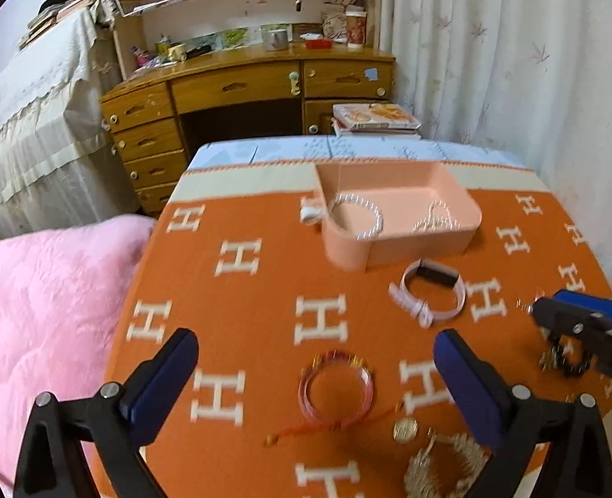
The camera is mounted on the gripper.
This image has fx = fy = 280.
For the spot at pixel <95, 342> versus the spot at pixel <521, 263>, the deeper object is the spot at pixel <95, 342>.
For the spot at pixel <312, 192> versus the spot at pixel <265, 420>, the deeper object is the spot at pixel <312, 192>.
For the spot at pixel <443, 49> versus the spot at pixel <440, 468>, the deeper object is the spot at pixel <443, 49>.
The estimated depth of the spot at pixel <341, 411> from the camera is 19.0cm.
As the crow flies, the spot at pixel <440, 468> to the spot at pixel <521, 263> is 25.7cm.
